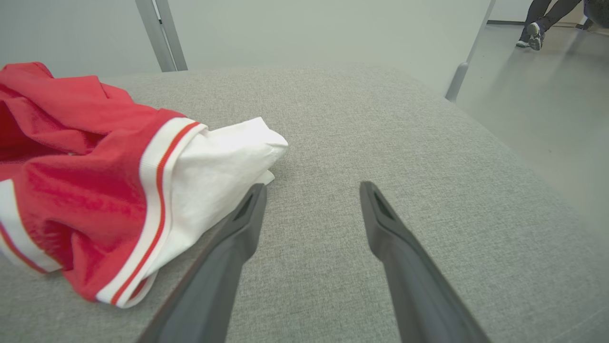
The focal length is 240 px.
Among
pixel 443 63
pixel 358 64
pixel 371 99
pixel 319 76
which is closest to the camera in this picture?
pixel 371 99

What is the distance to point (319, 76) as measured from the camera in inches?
14.84

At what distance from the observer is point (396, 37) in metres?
0.75

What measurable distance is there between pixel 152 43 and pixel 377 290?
79.8 cm

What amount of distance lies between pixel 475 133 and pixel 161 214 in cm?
34.0

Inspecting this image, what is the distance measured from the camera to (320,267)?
0.527 feet

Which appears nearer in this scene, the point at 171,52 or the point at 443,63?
the point at 171,52

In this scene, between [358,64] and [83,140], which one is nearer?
[83,140]

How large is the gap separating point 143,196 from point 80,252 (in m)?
0.04

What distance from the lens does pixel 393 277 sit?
0.236 feet

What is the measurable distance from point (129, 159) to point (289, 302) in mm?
127

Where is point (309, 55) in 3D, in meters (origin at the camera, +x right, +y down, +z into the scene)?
(0.021, -0.362, 0.739)

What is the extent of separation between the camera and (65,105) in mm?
181

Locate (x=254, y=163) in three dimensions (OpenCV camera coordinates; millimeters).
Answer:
(-36, -5, 171)

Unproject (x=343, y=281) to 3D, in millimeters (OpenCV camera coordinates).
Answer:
(27, 74, 156)

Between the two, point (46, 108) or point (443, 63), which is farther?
point (443, 63)

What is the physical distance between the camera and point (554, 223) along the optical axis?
195 mm

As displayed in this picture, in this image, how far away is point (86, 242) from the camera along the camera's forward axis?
0.442ft

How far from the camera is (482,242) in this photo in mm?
179

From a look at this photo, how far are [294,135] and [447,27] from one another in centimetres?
81.7

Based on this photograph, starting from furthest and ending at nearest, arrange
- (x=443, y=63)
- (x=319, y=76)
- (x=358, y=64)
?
(x=443, y=63) → (x=358, y=64) → (x=319, y=76)

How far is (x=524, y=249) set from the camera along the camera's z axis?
0.18m

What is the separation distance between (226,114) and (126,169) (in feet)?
0.52
